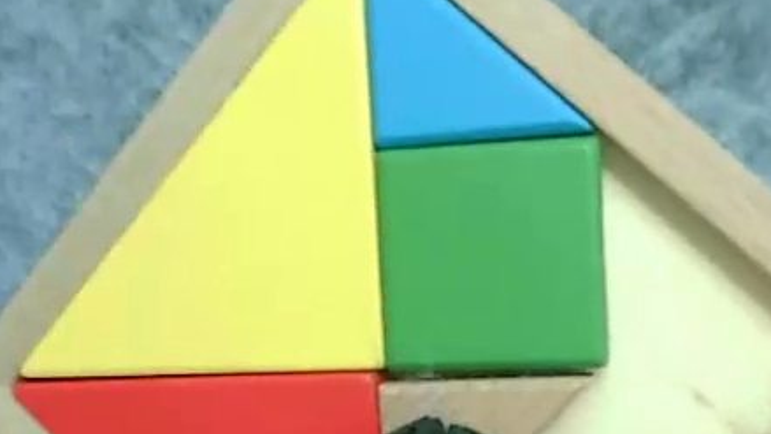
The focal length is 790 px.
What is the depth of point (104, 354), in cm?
13.8
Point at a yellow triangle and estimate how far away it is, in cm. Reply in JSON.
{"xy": [243, 271], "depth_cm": 13.3}
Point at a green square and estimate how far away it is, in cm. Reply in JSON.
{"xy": [489, 227], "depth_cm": 12.6}
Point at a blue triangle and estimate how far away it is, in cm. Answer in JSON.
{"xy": [446, 83], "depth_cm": 12.5}
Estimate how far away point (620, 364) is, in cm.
12.9
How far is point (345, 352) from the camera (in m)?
0.13
